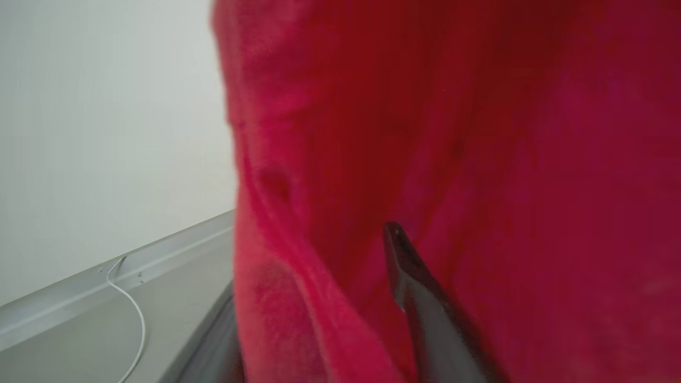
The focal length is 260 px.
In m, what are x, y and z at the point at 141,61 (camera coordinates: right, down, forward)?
(-0.327, -0.252, 0.420)

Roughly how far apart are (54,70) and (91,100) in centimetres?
5.7

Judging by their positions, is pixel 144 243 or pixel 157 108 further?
pixel 144 243

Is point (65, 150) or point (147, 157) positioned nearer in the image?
point (65, 150)

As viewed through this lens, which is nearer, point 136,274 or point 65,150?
point 65,150

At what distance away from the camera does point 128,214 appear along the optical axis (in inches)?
20.29

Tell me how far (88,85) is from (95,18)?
98 millimetres

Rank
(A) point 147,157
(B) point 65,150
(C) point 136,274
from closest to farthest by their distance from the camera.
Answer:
(B) point 65,150
(A) point 147,157
(C) point 136,274

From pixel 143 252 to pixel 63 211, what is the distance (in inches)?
6.98

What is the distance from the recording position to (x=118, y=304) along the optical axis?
526 mm

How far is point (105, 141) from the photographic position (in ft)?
1.459

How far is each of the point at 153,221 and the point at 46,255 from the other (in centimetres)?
17.9

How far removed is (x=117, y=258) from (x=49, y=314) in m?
0.146

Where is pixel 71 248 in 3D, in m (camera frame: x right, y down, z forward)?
(-0.502, 0.068, 0.471)

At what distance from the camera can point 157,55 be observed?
16.73 inches

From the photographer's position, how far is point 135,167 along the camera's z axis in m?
0.487

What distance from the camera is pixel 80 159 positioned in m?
0.421

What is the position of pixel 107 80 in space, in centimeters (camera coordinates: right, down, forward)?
(-36.9, -21.3, 40.0)

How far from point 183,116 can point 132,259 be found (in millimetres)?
344

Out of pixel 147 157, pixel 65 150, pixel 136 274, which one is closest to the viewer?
pixel 65 150

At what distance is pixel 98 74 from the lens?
38.9 cm

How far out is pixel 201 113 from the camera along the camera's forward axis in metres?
0.498

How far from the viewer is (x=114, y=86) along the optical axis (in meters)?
0.411
